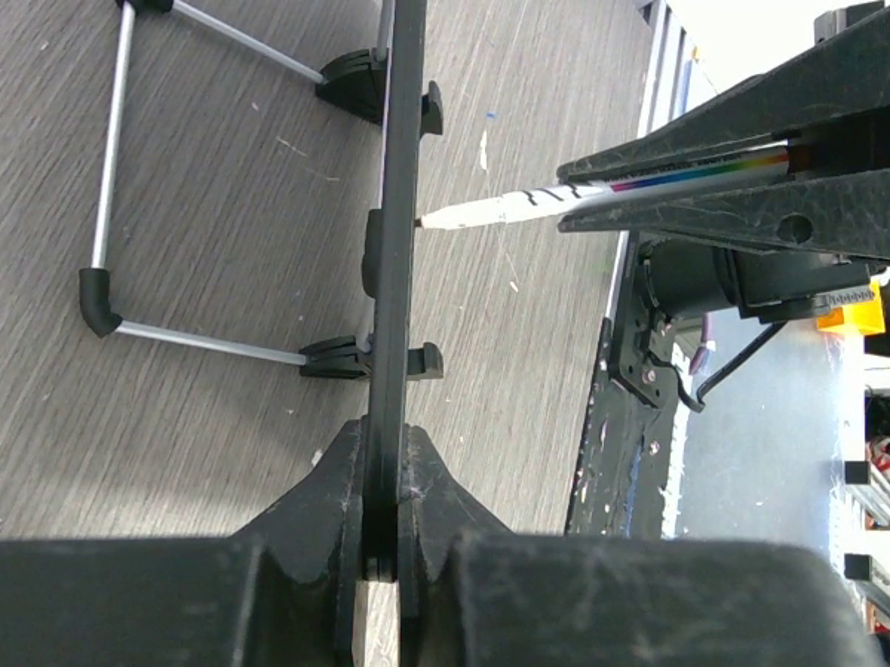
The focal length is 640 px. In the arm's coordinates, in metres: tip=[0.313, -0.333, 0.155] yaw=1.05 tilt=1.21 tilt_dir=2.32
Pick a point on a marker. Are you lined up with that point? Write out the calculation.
Marker: pixel (763, 163)
Going straight down, the gripper lands at: (168, 467)
Offset right in the image ≈ 0.101 m
Offset up in the image ≈ 0.082 m
Image right, in the arm's axes = (cos(yaw), sin(yaw)) = (cos(1.05), sin(1.05)) = (0.498, 0.867)
Image up, in the arm's axes = (-sin(yaw), cos(yaw)) = (-0.867, 0.498)
Move = offset right × image right + offset up × image up = 0.101 × (0.498, 0.867) + 0.082 × (-0.867, 0.498) = (-0.021, 0.128) m
New position = tip + move = (0.313, -0.333) + (-0.021, 0.128) = (0.292, -0.205) m
Distance to move = √((-0.021)² + 0.128²) = 0.130 m
Lined up (within 0.02 m)? 0.130 ≥ 0.02, so no
